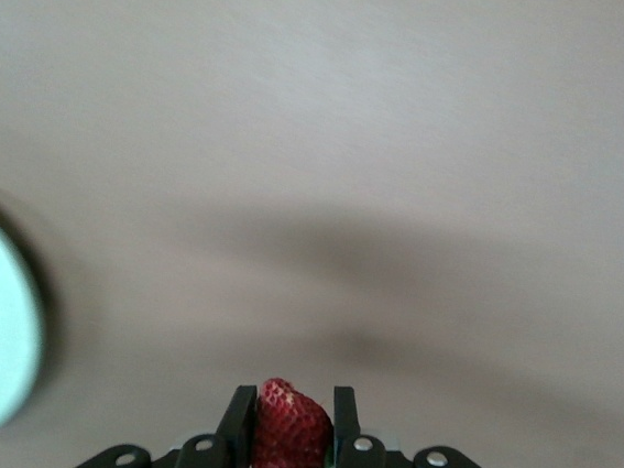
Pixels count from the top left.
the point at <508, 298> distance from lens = 10.6 inches
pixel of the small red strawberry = <287, 436>
